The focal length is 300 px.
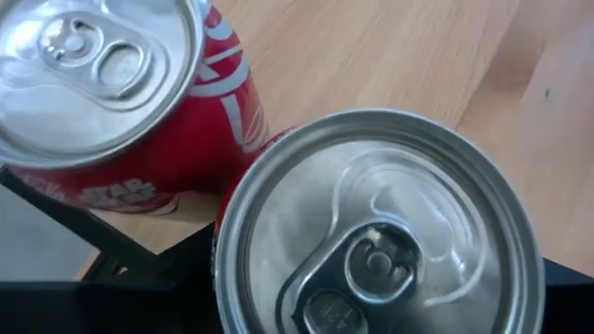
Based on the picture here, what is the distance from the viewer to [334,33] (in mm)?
365

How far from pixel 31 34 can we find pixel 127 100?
25 millimetres

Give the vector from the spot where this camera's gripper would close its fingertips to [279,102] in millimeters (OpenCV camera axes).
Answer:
(-33, -97, 240)

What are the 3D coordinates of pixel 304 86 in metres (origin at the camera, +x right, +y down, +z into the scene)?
(0.006, -0.098, 0.352)

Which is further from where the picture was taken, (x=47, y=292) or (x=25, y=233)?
(x=25, y=233)

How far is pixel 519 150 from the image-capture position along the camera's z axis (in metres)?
0.324

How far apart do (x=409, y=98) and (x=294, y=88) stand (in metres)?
0.133

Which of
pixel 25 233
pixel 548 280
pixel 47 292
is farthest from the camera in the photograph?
pixel 25 233

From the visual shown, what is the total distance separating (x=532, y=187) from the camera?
1.033 feet

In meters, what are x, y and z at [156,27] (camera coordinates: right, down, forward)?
(-0.031, -0.031, 0.065)

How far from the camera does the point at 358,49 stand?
14.16 inches

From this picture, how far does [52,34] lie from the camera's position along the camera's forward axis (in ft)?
0.205

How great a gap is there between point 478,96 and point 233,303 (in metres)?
0.371

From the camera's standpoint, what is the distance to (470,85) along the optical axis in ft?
1.124

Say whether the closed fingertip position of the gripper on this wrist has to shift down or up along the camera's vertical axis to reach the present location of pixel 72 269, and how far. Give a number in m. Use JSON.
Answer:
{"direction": "down", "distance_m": 0.085}

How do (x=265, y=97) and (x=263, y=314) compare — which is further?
(x=265, y=97)

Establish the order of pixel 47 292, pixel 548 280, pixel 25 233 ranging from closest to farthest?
1. pixel 47 292
2. pixel 548 280
3. pixel 25 233

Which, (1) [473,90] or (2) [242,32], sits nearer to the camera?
(1) [473,90]

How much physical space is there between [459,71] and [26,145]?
391 millimetres

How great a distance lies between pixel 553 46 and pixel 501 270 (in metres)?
0.417

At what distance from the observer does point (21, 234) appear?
0.325 m

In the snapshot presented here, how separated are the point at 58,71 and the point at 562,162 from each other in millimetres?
420

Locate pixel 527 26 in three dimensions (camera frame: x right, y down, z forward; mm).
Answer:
(273, -172, 355)

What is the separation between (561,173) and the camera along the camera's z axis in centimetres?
31.6

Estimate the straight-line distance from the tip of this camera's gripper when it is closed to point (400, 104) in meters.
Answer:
0.272

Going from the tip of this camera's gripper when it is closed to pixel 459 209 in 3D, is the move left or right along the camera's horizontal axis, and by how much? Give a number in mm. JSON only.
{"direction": "right", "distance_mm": 24}

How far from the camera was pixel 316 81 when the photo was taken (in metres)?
0.353
